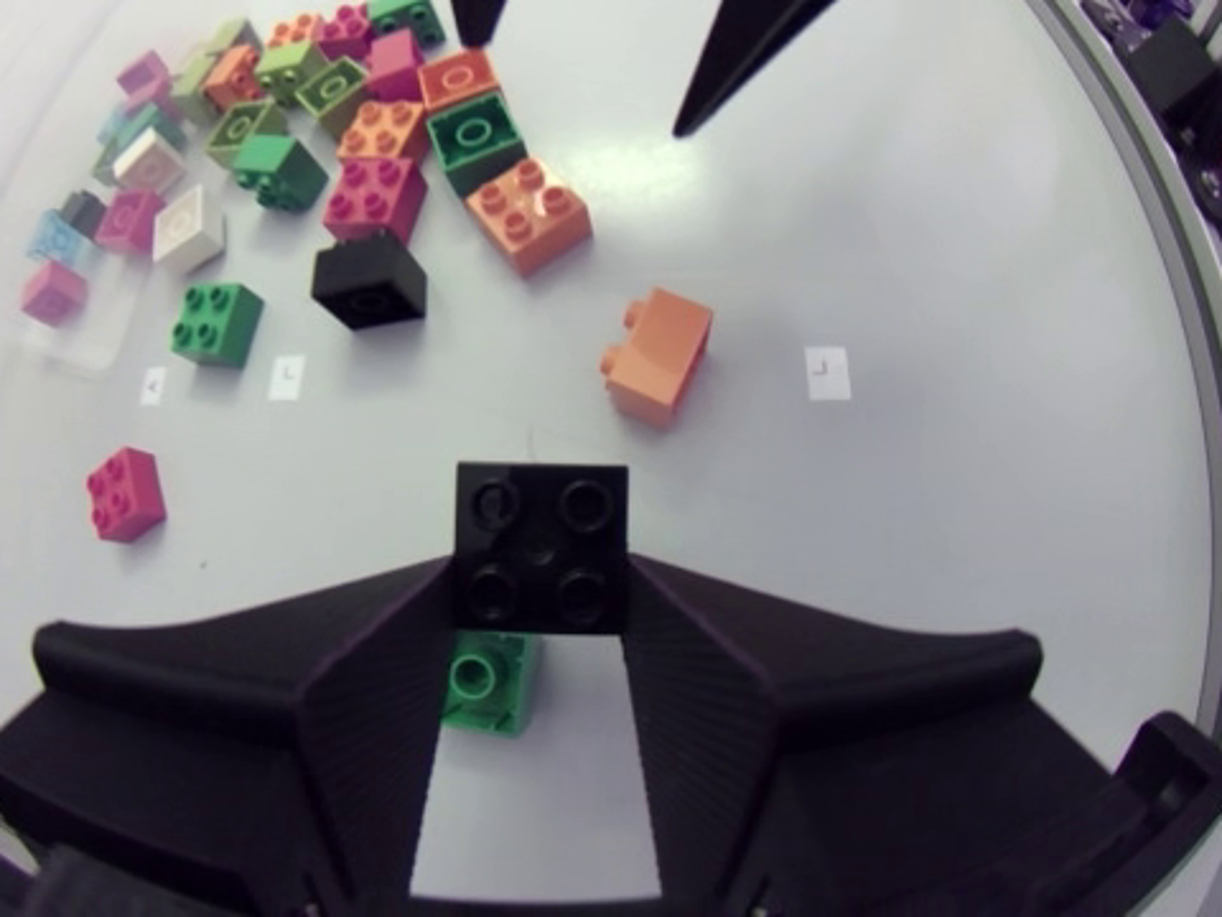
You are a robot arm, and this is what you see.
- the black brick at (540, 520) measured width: 3 centimeters
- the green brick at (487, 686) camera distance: 15 centimeters
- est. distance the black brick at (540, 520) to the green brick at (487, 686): 7 centimeters
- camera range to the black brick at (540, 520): 11 centimeters
